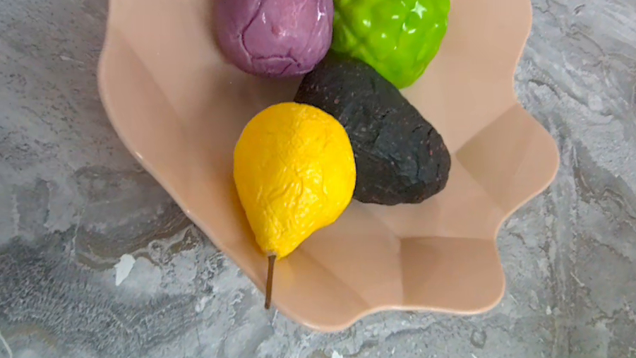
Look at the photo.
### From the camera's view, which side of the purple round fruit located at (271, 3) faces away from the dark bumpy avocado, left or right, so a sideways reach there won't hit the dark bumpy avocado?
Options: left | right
left

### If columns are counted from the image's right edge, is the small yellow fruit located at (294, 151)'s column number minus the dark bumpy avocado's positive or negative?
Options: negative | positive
positive

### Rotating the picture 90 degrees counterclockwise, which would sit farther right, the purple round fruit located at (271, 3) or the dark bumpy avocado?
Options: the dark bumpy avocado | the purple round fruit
the dark bumpy avocado

